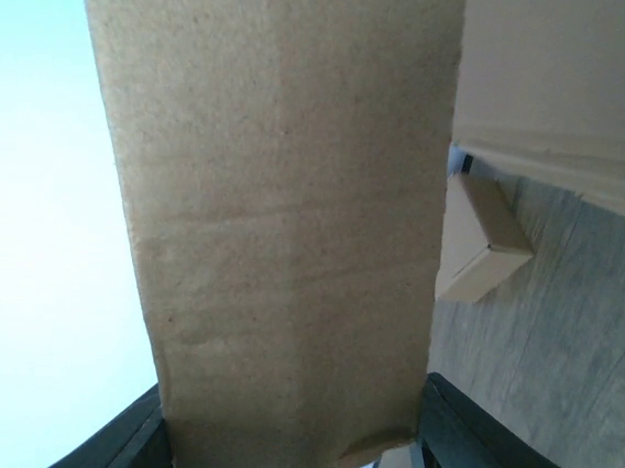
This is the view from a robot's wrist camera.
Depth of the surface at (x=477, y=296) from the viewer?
The distance between the lens and the surface at (x=477, y=296) is 51.3 centimeters.
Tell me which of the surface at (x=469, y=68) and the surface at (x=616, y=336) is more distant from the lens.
Of the two, the surface at (x=469, y=68) and the surface at (x=616, y=336), the farther is the surface at (x=616, y=336).
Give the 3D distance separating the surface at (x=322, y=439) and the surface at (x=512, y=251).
The surface at (x=322, y=439) and the surface at (x=512, y=251) are 41.8 centimeters apart.
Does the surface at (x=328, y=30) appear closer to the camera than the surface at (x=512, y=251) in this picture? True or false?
true
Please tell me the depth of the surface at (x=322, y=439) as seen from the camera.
Along the camera's viewing axis, the surface at (x=322, y=439) is 7.9 centimeters out.
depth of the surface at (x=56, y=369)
Relative to the camera, the surface at (x=56, y=369) sits at a depth of 47.1 centimeters.
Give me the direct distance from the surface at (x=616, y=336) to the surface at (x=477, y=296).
The vector from the surface at (x=616, y=336) to the surface at (x=477, y=296) has a length of 15.9 centimeters.
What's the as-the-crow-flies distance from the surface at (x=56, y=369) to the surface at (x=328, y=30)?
Between the surface at (x=56, y=369) and the surface at (x=328, y=30), the distance is 53.6 centimeters.
